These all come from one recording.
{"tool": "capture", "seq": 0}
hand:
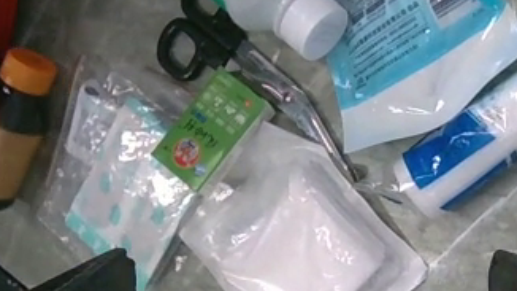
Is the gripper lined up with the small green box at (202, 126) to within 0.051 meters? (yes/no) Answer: no
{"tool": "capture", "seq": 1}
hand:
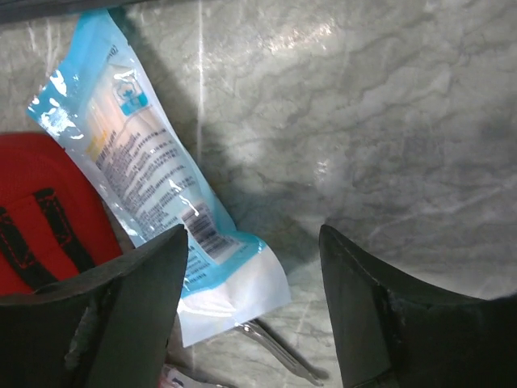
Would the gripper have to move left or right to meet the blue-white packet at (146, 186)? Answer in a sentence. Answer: Compared with the jaws, the blue-white packet at (146, 186) is off to the left.
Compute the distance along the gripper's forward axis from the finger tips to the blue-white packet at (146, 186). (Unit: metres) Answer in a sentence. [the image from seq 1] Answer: Depth-wise, along the approach, the blue-white packet at (146, 186) lies in front of the fingers by 0.022 meters.
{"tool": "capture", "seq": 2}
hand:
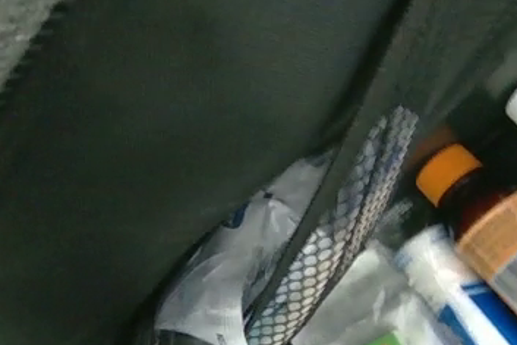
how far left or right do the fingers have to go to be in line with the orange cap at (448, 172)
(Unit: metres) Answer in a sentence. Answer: Relative to the jaws, the side-to-side position of the orange cap at (448, 172) is 0.135 meters right.
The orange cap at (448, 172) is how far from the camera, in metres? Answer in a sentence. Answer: Seen from the camera, the orange cap at (448, 172) lies at a depth of 0.279 meters.
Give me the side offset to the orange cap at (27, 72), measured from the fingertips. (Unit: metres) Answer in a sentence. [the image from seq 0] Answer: Taken left-right from the claw, the orange cap at (27, 72) is located 0.179 meters left.
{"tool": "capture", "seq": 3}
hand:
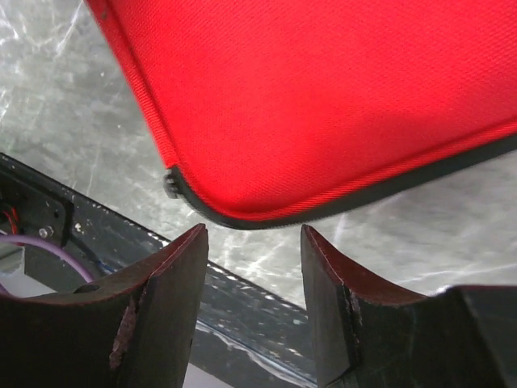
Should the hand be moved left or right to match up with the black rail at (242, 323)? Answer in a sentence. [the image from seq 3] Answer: The side of the gripper that the black rail at (242, 323) is on is the left.
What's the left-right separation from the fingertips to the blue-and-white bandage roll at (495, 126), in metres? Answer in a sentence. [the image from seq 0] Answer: Centering the tool tip on the blue-and-white bandage roll at (495, 126) calls for a sideways translation of 0.069 meters right.
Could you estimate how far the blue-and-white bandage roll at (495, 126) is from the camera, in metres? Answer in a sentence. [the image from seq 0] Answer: Seen from the camera, the blue-and-white bandage roll at (495, 126) lies at a depth of 0.249 meters.
